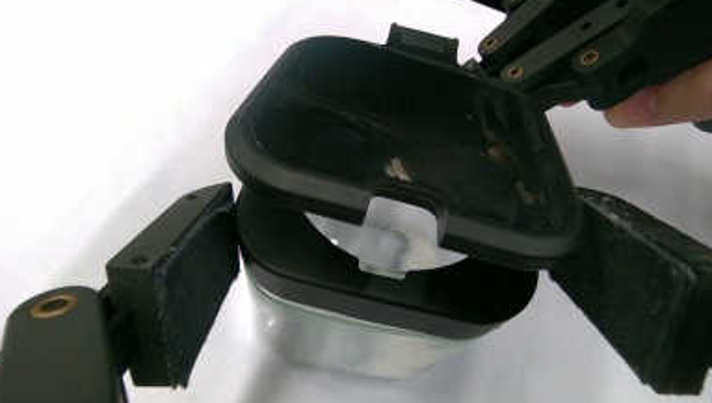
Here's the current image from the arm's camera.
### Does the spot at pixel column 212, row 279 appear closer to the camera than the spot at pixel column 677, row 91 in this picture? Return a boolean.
true

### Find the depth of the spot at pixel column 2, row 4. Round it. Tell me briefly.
Depth: 23cm.

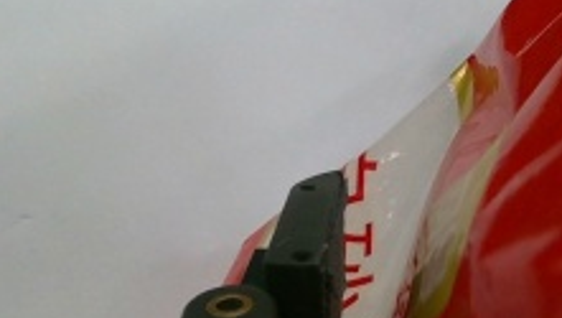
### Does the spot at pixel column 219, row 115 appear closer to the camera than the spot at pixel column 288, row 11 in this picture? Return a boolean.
true

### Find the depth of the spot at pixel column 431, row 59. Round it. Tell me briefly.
Depth: 35cm.

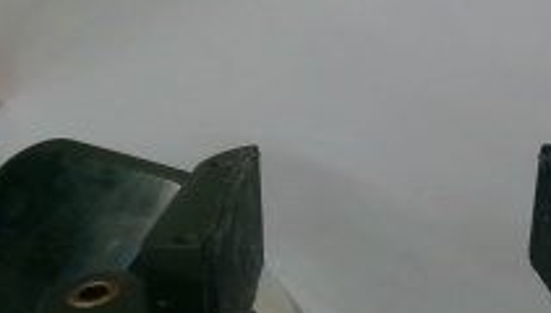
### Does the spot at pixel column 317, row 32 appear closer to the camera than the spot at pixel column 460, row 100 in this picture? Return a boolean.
false

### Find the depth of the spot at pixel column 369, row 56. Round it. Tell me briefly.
Depth: 27cm.

